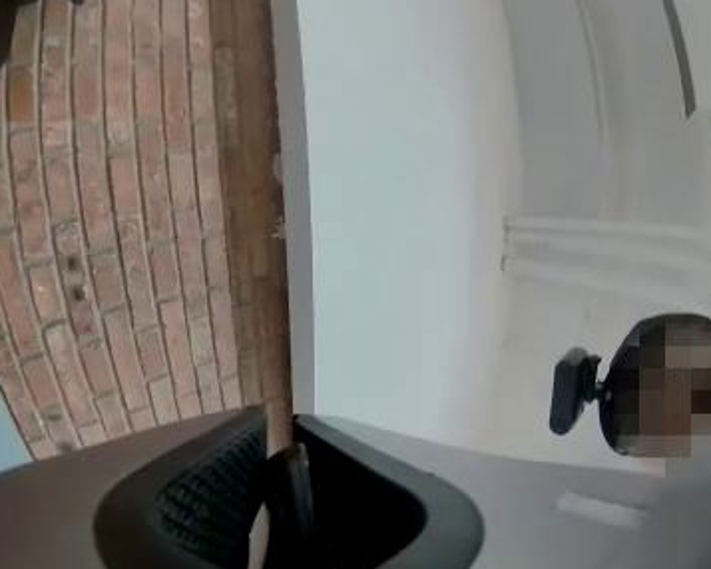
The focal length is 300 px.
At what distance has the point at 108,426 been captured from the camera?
0.481 meters

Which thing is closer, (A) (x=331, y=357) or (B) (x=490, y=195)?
(A) (x=331, y=357)

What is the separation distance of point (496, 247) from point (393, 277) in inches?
36.14

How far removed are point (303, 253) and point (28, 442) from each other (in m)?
0.735

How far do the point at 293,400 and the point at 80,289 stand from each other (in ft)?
2.027

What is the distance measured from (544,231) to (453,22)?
41.71 inches

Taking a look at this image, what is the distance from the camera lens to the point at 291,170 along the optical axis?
61.7 cm

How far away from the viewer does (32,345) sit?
13.67 inches

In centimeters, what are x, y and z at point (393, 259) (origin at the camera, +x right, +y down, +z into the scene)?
(10.6, -6.9, 85.1)

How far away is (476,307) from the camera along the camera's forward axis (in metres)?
1.456

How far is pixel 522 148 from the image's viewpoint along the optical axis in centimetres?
161.4

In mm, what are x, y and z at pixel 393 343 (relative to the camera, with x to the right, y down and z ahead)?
(119, 181, 944)

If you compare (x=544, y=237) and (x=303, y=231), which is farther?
(x=544, y=237)

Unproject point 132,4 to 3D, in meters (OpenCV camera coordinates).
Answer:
(-0.397, -0.555, 0.338)

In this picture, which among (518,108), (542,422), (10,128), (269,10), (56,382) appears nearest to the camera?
(10,128)

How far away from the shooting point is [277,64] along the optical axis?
56.1cm

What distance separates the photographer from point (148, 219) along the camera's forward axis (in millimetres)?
479

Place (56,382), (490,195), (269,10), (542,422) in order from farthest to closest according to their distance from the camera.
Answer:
1. (542,422)
2. (490,195)
3. (269,10)
4. (56,382)

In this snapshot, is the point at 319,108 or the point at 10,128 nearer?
the point at 10,128

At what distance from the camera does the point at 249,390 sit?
2.472 ft

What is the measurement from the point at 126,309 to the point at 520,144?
79.09 inches

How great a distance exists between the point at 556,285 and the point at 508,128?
0.893m

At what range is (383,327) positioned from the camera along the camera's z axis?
88.5cm
